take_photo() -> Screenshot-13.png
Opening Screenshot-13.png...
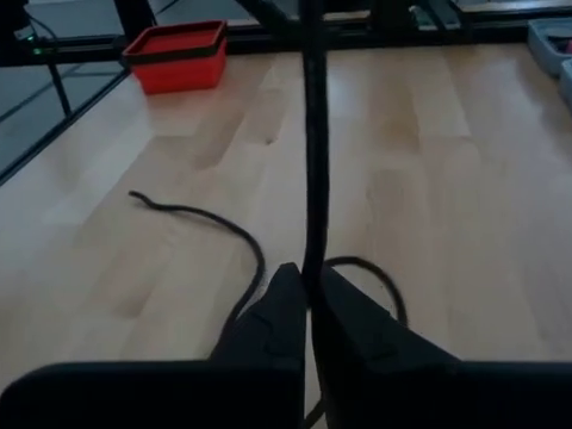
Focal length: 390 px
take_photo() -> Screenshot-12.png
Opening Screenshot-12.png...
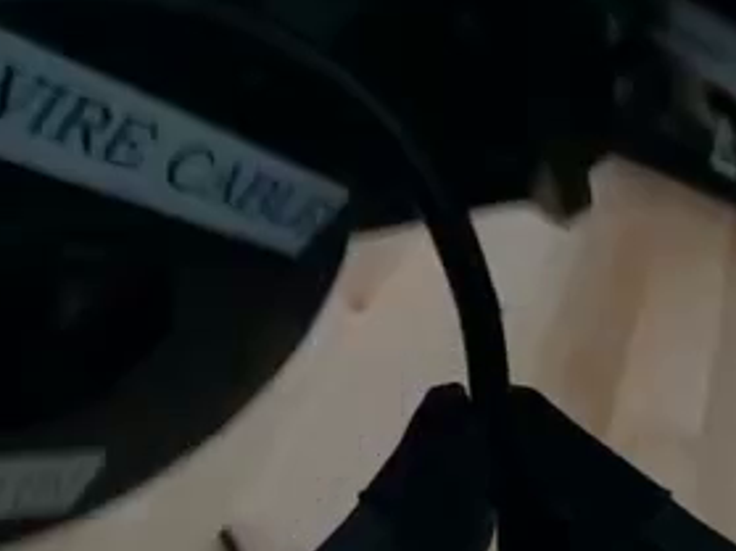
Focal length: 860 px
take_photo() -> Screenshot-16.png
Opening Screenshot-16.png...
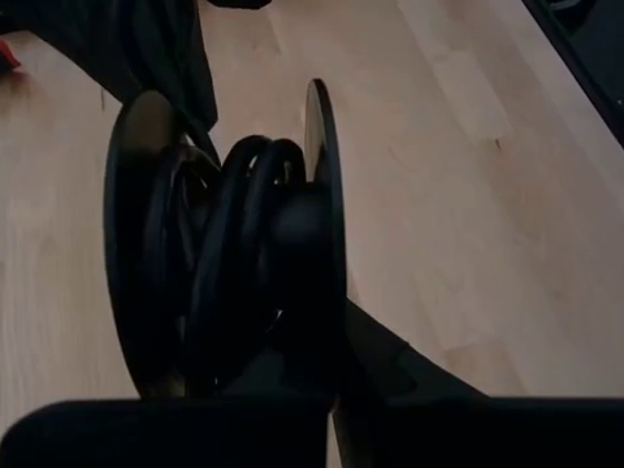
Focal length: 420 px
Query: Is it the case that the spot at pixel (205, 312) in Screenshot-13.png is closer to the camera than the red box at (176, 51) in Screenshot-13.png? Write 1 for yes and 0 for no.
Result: 1
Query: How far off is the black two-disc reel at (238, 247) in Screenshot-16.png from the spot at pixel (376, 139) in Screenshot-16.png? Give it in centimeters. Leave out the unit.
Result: 29.3
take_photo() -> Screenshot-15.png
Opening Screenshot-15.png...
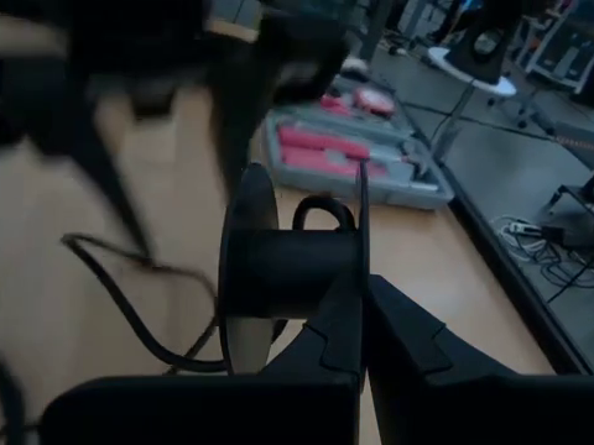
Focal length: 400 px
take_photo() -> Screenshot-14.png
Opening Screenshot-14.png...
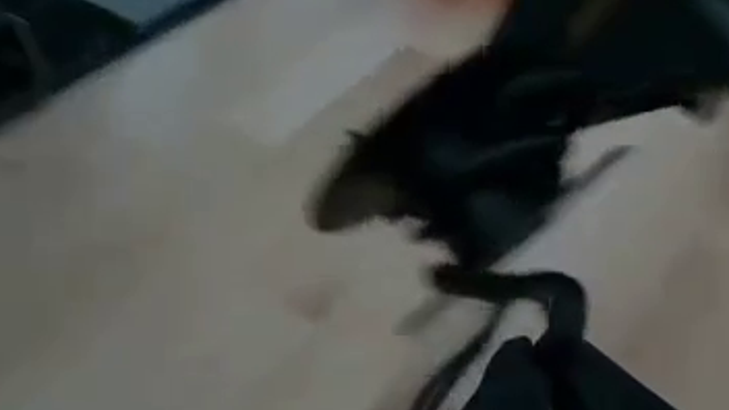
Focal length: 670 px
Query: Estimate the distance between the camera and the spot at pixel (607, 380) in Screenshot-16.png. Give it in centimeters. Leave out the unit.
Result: 28.9
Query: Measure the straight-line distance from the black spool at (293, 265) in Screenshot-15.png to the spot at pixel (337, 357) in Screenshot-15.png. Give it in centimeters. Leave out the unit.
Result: 5.8
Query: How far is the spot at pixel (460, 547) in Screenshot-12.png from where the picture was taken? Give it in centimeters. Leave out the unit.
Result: 6.5
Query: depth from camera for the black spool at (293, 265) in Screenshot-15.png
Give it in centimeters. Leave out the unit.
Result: 11.9
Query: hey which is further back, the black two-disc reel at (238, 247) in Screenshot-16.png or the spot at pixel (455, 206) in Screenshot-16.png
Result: spot at pixel (455, 206) in Screenshot-16.png
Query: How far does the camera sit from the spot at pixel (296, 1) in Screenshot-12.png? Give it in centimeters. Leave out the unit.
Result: 10.4
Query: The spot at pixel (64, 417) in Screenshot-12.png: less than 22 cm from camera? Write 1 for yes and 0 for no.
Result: 1
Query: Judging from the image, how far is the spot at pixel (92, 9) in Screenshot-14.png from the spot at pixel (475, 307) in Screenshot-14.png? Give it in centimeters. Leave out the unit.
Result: 29.1
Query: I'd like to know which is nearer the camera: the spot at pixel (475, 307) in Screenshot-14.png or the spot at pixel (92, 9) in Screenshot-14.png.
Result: spot at pixel (475, 307) in Screenshot-14.png
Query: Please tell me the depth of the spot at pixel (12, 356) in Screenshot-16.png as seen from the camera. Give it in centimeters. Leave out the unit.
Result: 28.6
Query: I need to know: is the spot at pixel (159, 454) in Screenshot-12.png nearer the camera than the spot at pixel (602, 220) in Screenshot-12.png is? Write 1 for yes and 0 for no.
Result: 1
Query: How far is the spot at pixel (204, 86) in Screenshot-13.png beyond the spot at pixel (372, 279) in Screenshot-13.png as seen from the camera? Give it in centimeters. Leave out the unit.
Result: 23.4
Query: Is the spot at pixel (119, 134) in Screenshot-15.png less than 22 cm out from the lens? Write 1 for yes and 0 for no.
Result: 0
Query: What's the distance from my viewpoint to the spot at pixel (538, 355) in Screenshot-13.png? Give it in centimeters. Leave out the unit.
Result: 18.5
